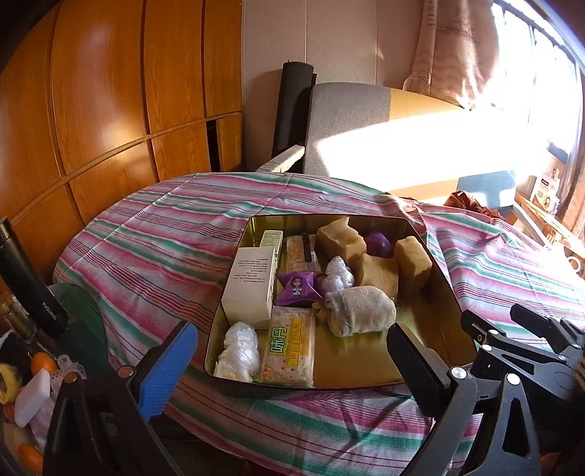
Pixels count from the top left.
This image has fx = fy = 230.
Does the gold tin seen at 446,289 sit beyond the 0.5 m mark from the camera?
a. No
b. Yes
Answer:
a. No
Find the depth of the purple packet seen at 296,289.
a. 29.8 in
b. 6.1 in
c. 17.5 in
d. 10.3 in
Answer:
d. 10.3 in
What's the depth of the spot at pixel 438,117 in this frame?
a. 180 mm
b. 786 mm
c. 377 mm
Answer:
b. 786 mm
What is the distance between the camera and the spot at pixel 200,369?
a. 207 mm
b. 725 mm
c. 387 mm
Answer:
a. 207 mm
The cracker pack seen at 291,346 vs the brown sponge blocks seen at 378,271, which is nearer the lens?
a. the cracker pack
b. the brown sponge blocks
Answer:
a. the cracker pack
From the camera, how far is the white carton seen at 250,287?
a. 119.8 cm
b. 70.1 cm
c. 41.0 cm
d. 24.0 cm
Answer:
d. 24.0 cm
